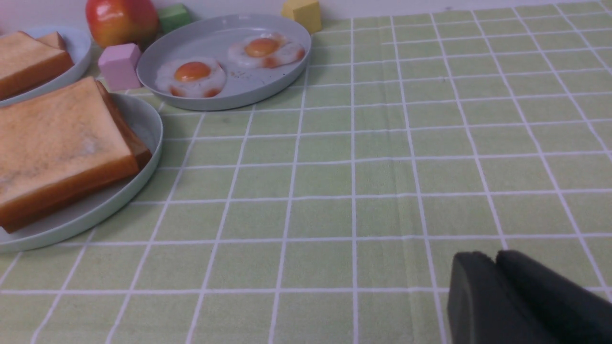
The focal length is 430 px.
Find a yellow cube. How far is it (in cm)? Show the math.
Location: (298, 15)
Endpoints: (286, 17), (320, 17)
Apparent size = 320 - 286 = 34 px
Real size: about 4.2 cm
Depth = focal length * real size / apparent size = 430 * 4.2 / 34 = 53.1 cm
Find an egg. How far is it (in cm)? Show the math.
Location: (266, 50)
Endpoints: (230, 60), (298, 43)
Apparent size = sqrt((298 - 230)^2 + (60 - 43)^2) = 70 px
Real size: about 8.0 cm
Depth = focal length * real size / apparent size = 430 * 8.0 / 70 = 49.1 cm
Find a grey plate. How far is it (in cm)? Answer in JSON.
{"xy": [204, 38], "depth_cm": 54.1}
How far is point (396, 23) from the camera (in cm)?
53.5
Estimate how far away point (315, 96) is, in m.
0.43
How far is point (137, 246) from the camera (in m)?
0.31
